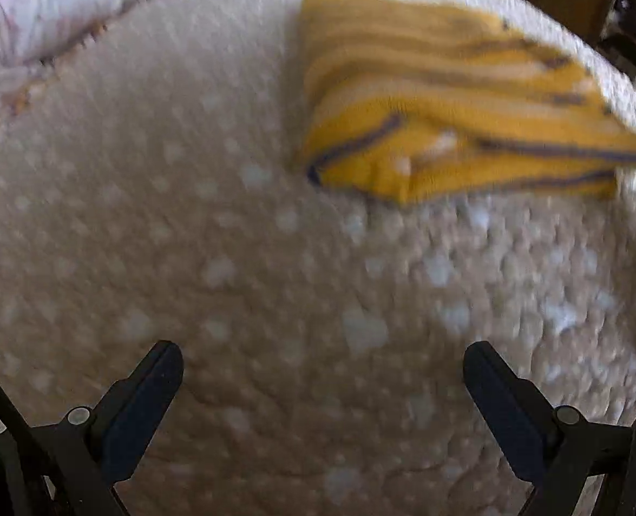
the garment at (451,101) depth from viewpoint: 0.125 m
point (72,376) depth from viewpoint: 0.108 m
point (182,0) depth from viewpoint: 0.429 m
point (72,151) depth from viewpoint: 0.193 m
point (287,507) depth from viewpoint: 0.087 m
